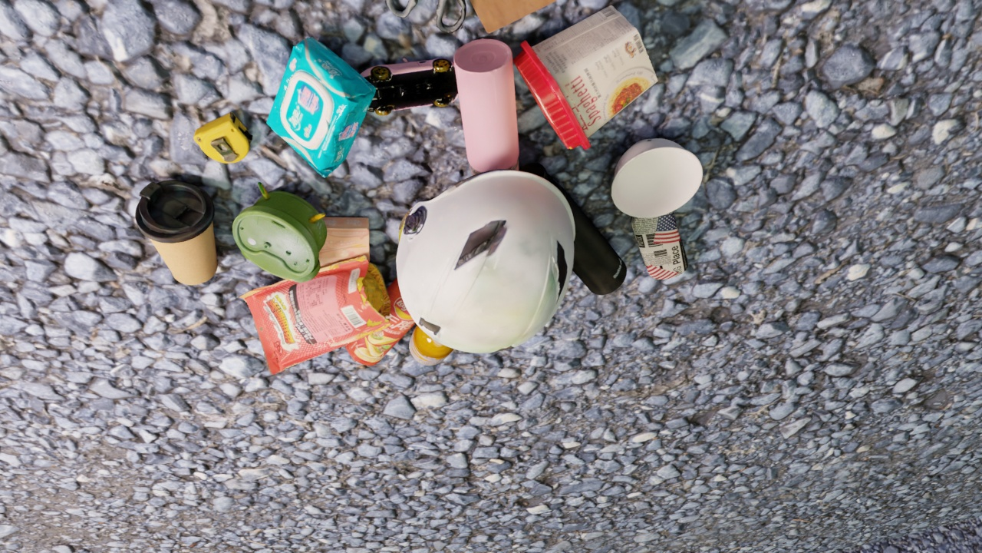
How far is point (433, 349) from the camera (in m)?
1.06
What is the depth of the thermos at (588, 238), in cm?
99.4
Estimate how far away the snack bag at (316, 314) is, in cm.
101.3
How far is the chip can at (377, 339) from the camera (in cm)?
108.1
